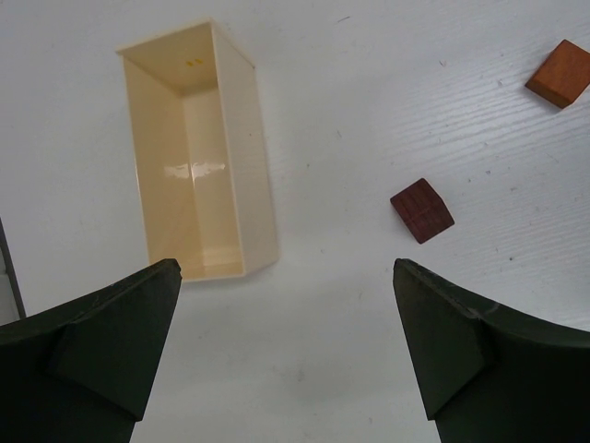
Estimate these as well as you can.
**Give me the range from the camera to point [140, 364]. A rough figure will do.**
5 inches.

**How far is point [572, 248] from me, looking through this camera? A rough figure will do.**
9 inches.

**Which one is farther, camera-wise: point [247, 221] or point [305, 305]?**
Point [305, 305].

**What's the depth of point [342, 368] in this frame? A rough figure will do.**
11 inches.

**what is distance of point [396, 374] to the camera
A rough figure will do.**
11 inches.

